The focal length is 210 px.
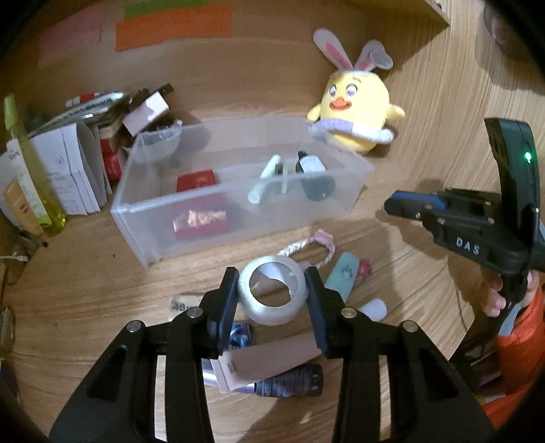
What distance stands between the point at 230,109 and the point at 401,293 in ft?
1.36

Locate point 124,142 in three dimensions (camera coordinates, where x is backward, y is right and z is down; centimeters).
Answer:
(-25.3, -23.3, -12.2)

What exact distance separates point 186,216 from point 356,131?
0.30m

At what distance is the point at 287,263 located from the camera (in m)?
0.12

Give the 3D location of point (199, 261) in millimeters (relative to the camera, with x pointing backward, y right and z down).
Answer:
(-194, -71, 41)

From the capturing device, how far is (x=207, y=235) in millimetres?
190

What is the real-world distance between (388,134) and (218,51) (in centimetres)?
34.5

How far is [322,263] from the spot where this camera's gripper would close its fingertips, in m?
0.07

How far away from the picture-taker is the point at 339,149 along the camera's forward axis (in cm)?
25.6

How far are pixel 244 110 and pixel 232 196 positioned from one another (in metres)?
0.30

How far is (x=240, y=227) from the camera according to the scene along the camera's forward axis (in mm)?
200

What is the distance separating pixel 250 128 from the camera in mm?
287

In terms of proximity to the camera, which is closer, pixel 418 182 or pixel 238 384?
pixel 238 384

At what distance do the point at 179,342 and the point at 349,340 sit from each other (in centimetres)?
5.8

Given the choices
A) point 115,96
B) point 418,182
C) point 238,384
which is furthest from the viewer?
point 418,182

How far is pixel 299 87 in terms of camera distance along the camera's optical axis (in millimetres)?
386

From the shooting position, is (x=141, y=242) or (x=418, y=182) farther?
(x=418, y=182)

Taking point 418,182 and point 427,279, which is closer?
point 427,279

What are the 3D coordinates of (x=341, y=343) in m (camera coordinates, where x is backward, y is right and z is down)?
(-0.061, 0.024, 0.043)

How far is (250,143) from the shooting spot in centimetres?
30.5

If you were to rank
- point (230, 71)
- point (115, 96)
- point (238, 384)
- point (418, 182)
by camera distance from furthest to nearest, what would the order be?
point (418, 182)
point (230, 71)
point (115, 96)
point (238, 384)

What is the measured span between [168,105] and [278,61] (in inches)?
9.01

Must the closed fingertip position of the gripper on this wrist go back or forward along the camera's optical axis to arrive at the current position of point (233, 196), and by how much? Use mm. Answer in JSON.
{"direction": "forward", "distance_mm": 37}

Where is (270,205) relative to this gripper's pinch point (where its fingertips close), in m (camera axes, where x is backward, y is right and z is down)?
(-0.063, -0.001, -0.048)

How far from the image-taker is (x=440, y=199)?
15.4 centimetres

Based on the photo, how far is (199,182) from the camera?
26.9cm

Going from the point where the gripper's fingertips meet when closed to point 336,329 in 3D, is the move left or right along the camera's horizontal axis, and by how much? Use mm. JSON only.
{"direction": "right", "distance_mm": 24}
